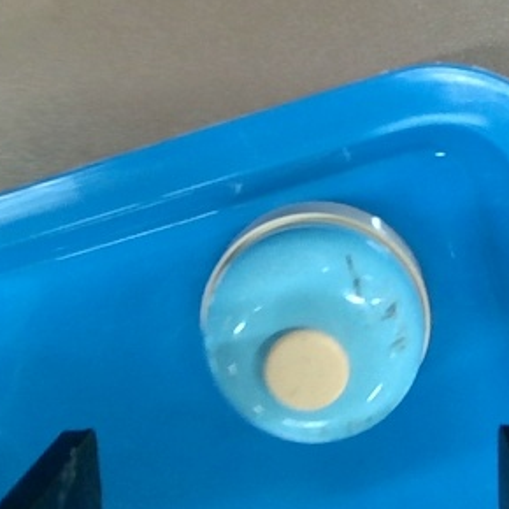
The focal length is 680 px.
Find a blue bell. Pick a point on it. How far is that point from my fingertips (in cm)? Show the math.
Where the fingertips would meet: at (298, 439), depth ≈ 16.4 cm
Blue bell: at (313, 322), depth ≈ 16.3 cm
Ahead = object depth - fingertip depth = 16.3 - 16.4 = -0.1 cm
Right of the fingertips ≈ 0.4 cm
Down from the fingertips ≈ -2.9 cm
Total distance = sqrt(ahead^2 + right^2 + down^2) = sqrt((-0.1)^2 + 0.4^2 + (-2.9)^2) = 2.9 cm
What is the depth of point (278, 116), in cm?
16.4
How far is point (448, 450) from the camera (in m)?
0.21
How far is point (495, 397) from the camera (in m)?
0.20
